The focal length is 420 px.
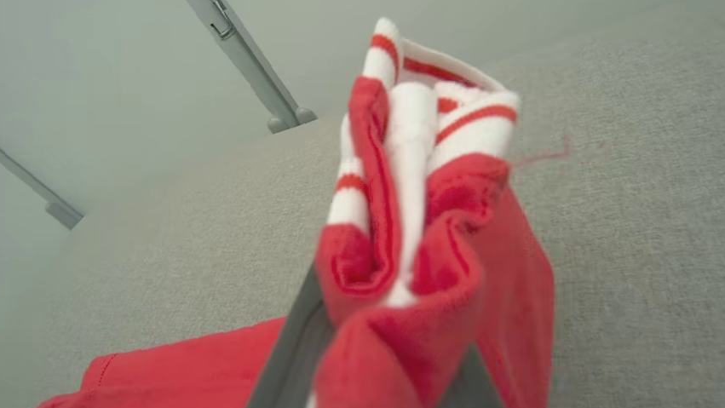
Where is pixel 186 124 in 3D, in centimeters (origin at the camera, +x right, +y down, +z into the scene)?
(-39.8, -18.0, 94.1)

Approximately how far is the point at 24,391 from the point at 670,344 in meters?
0.498

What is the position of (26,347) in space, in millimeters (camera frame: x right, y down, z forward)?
(-351, 151, 437)

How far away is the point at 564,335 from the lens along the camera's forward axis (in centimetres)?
18.2

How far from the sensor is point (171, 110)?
919mm

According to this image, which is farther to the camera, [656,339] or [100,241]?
[100,241]

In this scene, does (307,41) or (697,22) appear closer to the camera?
(697,22)

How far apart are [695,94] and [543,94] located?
0.288 feet

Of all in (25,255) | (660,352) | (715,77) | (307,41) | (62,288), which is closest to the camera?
(660,352)

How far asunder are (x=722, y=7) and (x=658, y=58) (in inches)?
2.55

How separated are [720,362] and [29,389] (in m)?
0.502

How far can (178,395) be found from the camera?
0.235m

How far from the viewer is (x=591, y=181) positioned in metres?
0.224

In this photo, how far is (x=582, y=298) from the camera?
188 millimetres

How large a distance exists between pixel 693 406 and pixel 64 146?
4.510ft

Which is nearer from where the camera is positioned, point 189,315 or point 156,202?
point 189,315

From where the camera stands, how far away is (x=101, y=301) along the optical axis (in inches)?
15.86

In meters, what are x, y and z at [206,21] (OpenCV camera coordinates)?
(-0.277, -0.326, 0.729)

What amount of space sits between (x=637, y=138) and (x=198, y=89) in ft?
2.687

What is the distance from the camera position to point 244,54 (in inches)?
30.01

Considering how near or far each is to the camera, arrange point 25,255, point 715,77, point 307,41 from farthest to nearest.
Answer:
1. point 25,255
2. point 307,41
3. point 715,77

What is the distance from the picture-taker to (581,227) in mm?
209

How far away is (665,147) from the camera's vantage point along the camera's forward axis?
0.704 ft
